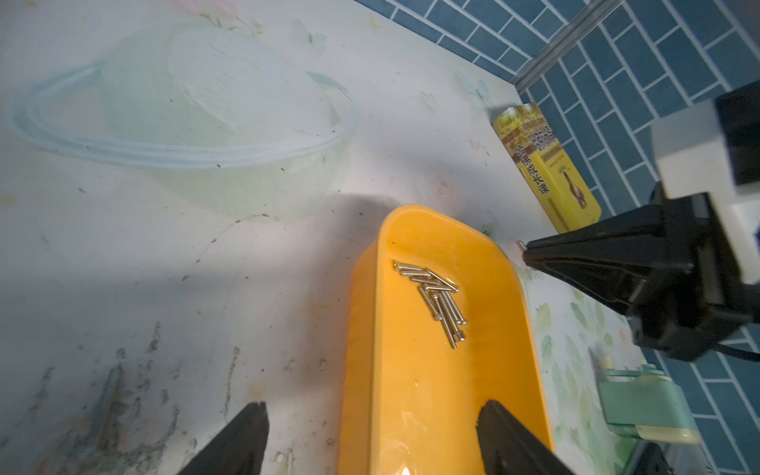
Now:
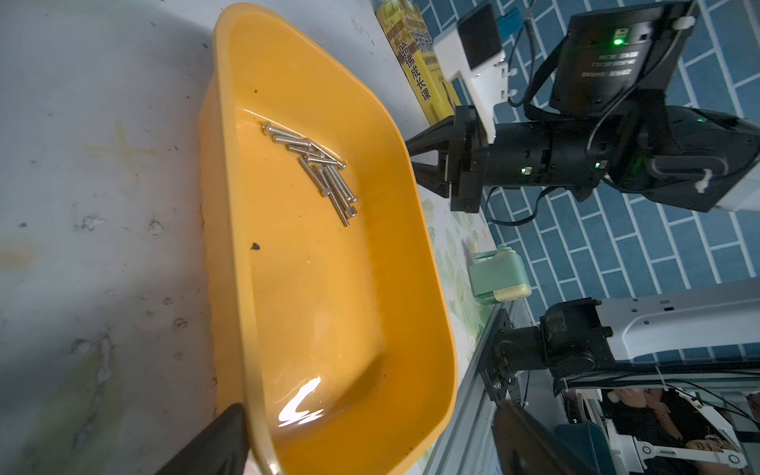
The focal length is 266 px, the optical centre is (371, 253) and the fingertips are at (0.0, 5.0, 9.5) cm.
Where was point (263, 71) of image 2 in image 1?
[402, 232]
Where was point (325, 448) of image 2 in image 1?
out of view
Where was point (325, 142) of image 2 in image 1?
[441, 270]
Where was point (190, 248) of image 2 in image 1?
[340, 379]
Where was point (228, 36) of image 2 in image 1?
[389, 225]
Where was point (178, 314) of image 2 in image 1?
[329, 435]
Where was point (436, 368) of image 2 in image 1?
out of view
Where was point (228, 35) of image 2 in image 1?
[390, 225]
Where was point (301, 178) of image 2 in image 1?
[418, 304]
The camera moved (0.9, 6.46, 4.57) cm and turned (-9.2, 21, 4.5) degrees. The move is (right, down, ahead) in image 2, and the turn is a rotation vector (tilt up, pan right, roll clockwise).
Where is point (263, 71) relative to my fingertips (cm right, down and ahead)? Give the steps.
Same point in image 1: (402, 232)
Lens distortion: small
Without the rotation = (402, 232) rotated by (9.2, -21, -4.5) degrees = (299, 188)
Parallax in y = 188 - 71 = 117 px
Pixels from centre = 188 - 253 = -65 px
Depth = (focal length * move down - pixels from centre * move ahead) / parallax = (266 * 6.46 - (-65) * 4.57) / 117 = (1718.36 - (-297.05)) / 117 = 2015.41 / 117 = 17.2 cm
Right of the camera ≈ -7.1 cm
Down from the camera ≈ -11.0 cm
Offset = (right, down, depth) - fingertips = (-7.1, -11.0, 17.2) - (0.0, 5.0, 9.5) = (-7.1, -16.0, 7.7) cm
Between the fingers? no
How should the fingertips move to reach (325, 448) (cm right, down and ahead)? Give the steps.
Same point in image 1: out of view, so can't triangulate
Depth by eye ≈ 16.2 cm
Right of the camera ≈ -2.8 cm
Down from the camera ≈ 11.0 cm
Offset = (right, down, depth) - fingertips = (-2.8, 11.0, 16.2) - (0.0, 5.0, 9.5) = (-2.8, 6.0, 6.7) cm
Between the fingers? no
